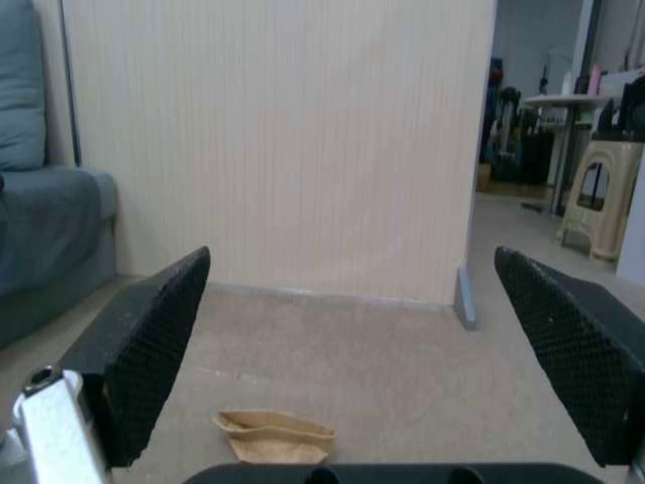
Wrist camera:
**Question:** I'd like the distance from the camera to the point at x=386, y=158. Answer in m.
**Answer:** 1.032

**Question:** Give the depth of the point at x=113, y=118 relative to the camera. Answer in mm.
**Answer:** 1069

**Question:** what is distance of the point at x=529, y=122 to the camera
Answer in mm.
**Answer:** 5339

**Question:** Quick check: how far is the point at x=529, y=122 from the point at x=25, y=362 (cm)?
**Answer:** 634.8

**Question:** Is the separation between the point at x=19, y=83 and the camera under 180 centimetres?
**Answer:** yep

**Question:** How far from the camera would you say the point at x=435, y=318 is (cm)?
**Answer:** 103.1

